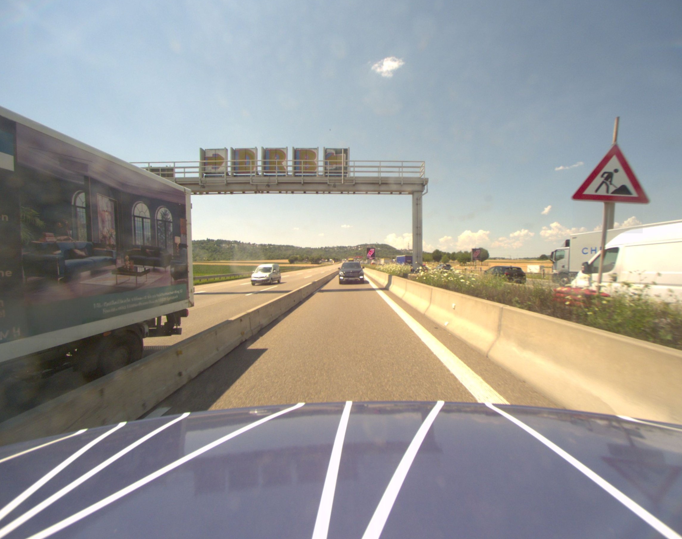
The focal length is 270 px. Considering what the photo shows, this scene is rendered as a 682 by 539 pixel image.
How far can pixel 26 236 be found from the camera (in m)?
2.67

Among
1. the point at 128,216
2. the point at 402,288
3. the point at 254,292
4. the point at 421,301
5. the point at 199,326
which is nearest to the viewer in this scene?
the point at 128,216

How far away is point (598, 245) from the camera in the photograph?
15.0 m

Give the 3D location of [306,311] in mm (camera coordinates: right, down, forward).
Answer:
(-1229, 1504, 9825)

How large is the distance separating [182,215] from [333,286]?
15.4m

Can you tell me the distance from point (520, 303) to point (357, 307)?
5.48m

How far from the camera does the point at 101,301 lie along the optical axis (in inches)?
134

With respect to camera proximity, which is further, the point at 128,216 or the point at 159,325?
the point at 159,325

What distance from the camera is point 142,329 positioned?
405 cm

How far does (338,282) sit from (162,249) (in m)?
20.2

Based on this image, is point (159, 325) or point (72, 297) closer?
point (72, 297)

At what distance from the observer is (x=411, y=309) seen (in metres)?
9.20

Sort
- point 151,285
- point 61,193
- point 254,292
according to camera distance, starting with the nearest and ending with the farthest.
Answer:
point 61,193 → point 151,285 → point 254,292

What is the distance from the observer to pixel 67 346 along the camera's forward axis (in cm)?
300

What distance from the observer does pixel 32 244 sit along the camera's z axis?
2711 mm

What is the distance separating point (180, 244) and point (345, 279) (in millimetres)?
15639

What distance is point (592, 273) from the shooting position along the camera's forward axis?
50.5ft

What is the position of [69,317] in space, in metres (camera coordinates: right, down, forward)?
(-2.92, 0.51, 3.03)

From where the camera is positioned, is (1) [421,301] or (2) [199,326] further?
(1) [421,301]

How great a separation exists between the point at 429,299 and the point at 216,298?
1133 cm

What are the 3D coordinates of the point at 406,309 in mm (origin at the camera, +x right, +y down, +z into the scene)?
(2375, 1416, 9660)

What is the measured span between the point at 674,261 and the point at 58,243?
10633mm

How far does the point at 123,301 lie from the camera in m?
3.73
